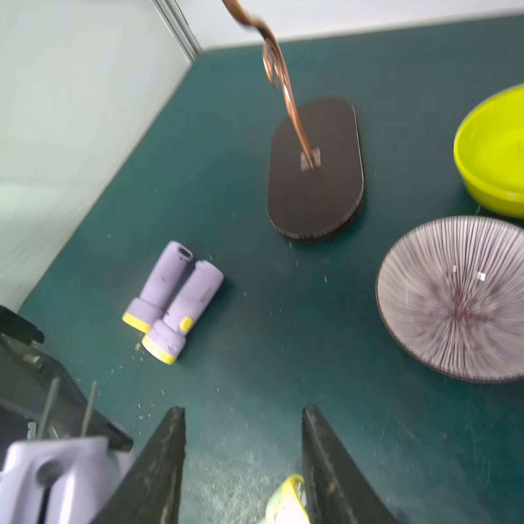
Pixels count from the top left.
Query: If you want to line up with the pale green flashlight at pixel column 287, row 500, is it a left or a right move?
(A) left (B) right
Result: (B) right
Query: Which direction, up or down in its own view, must the hand go to point right at the pale green flashlight at pixel column 287, row 500?
(A) up (B) down
Result: (B) down
Query: The pale green flashlight at pixel column 287, row 500 is how far from the camera?
(A) 22.1 centimetres (B) 61.4 centimetres (C) 36.8 centimetres
Result: (A) 22.1 centimetres
